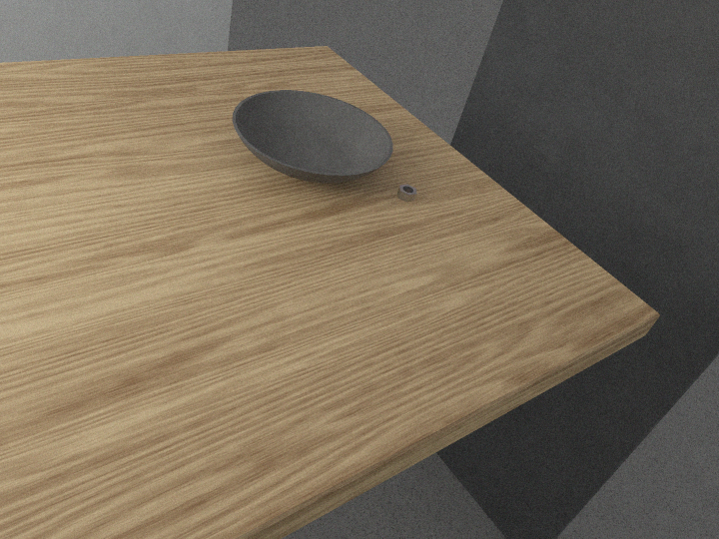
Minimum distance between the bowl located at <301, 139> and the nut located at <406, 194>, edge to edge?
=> About 2.6 cm.
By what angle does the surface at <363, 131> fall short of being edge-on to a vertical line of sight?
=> About 43°.
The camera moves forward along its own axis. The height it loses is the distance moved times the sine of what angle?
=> About 39°.
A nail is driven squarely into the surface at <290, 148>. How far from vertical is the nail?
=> About 0°.
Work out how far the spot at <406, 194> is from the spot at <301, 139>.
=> About 12.5 cm.
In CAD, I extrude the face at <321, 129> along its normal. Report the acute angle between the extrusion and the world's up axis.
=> About 30°.
